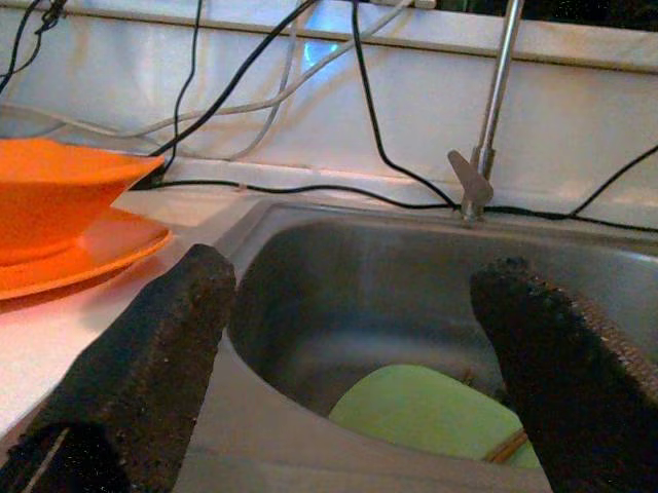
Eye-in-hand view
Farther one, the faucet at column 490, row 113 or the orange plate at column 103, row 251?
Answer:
the faucet
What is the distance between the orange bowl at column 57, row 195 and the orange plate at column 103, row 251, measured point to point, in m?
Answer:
approximately 0.07 m
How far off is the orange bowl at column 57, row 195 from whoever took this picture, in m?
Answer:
approximately 0.20 m
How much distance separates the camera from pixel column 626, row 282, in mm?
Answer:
approximately 456 mm
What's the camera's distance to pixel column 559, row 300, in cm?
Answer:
approximately 7 cm
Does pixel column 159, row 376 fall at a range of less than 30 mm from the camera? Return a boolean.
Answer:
false
